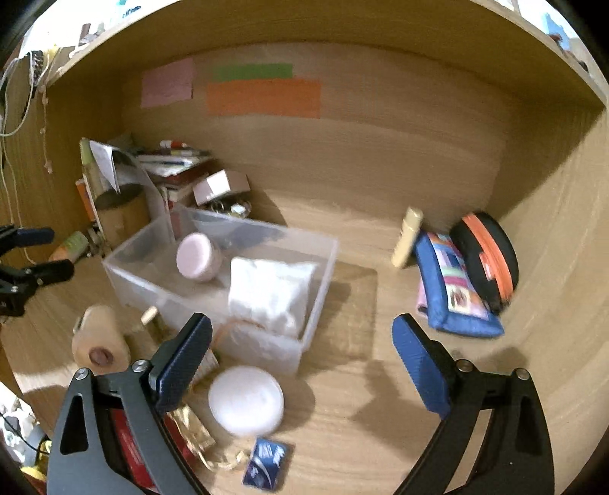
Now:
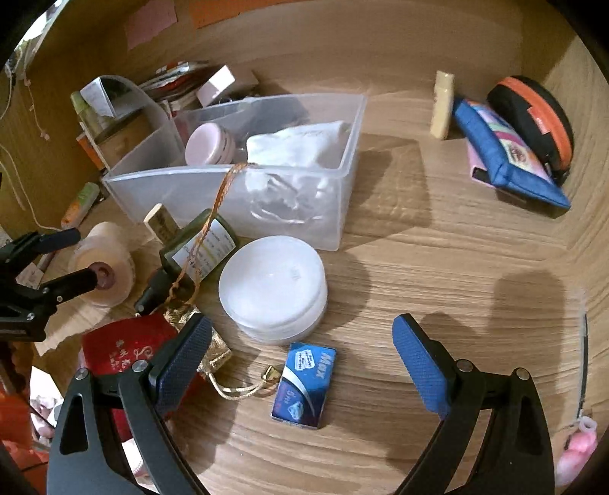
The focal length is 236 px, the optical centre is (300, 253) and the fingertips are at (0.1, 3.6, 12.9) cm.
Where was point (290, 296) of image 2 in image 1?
[259, 412]
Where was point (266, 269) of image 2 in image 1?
[244, 392]
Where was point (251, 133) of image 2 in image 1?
[236, 247]
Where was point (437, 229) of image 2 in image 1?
[375, 363]
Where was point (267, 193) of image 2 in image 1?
[245, 327]
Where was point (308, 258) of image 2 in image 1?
[273, 390]
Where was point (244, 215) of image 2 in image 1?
[225, 338]
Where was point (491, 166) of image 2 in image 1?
[431, 312]
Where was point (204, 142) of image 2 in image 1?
[195, 254]
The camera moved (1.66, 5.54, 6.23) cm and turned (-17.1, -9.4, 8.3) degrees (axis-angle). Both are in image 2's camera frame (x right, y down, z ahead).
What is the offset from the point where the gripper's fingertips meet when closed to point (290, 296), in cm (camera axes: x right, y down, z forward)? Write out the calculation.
In image 1: (259, 412)
Lens distortion: too large to triangulate
Depth by eye ≈ 12.4 cm
Right of the camera = (x - centre x) * depth / focal length = (290 - 300) * 12.4 / 236 = -0.5 cm
Down from the camera = (y - centre y) * depth / focal length = (296 - 253) * 12.4 / 236 = 2.3 cm
From the fingertips = (right, down, depth) - fingertips = (-0.5, 2.3, 12.4) - (0.1, 3.6, 12.9) = (-0.6, -1.3, -0.5) cm
Between the fingers? maybe
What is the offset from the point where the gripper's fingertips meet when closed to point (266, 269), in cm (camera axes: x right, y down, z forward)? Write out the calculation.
In image 1: (244, 392)
Lens distortion: too large to triangulate
Depth by eye ≈ 13.8 cm
Right of the camera = (x - centre x) * depth / focal length = (266 - 300) * 13.8 / 236 = -2.0 cm
Down from the camera = (y - centre y) * depth / focal length = (269 - 253) * 13.8 / 236 = 0.9 cm
From the fingertips = (right, down, depth) - fingertips = (-2.0, 0.9, 13.8) - (0.1, 3.6, 12.9) = (-2.1, -2.7, 0.9) cm
Between the fingers? no
